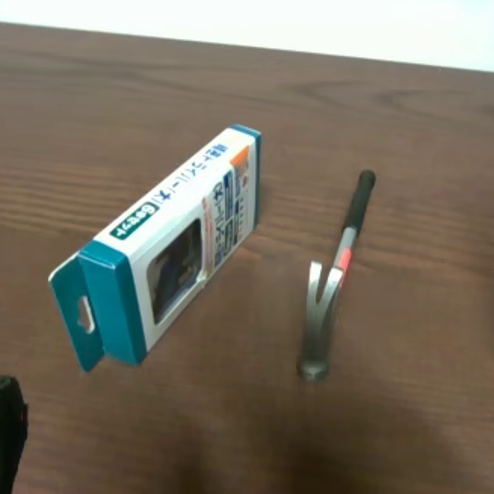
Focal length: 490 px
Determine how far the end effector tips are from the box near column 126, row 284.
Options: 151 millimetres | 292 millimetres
151 millimetres

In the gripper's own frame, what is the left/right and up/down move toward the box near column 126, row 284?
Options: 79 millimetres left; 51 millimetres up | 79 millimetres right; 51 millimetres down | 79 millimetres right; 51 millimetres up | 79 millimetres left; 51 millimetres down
79 millimetres left; 51 millimetres down

